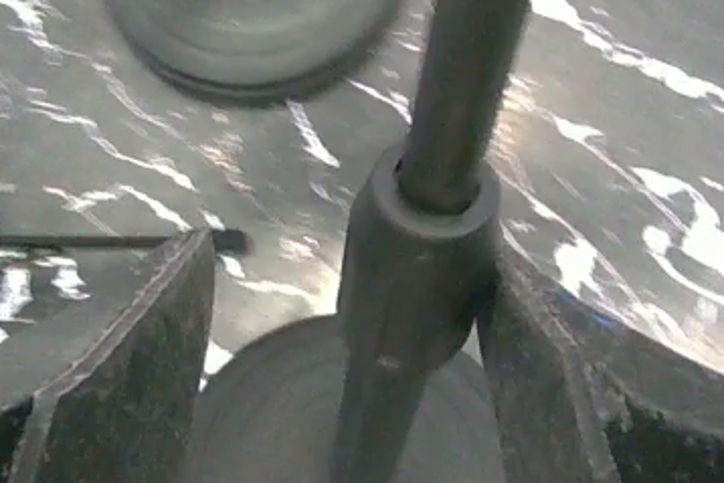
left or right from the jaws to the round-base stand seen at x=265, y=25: Left
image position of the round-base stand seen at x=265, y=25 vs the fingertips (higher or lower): Higher
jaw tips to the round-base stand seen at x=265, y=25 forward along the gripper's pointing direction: 13.0 cm
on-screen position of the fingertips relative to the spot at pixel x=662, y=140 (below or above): Below
